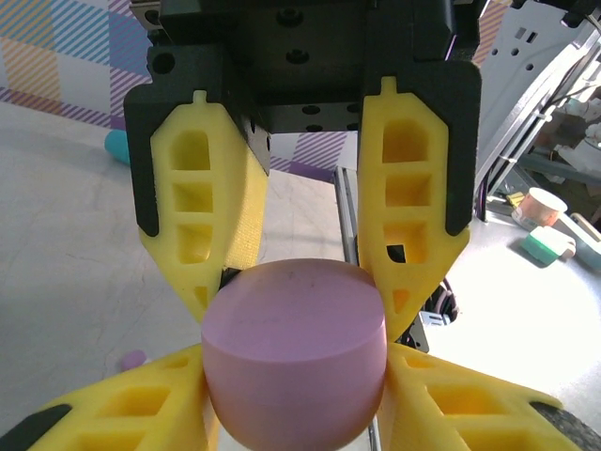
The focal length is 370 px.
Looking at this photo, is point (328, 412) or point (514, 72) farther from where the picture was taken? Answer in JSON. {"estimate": "point (514, 72)"}
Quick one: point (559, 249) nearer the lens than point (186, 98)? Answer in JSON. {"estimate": false}
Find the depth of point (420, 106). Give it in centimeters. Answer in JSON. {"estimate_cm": 8.4}
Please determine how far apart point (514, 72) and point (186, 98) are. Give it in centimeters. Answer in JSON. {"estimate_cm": 34.1}
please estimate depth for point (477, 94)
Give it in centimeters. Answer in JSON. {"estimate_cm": 8.1}
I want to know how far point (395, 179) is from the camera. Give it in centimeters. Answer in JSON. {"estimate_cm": 8.7}
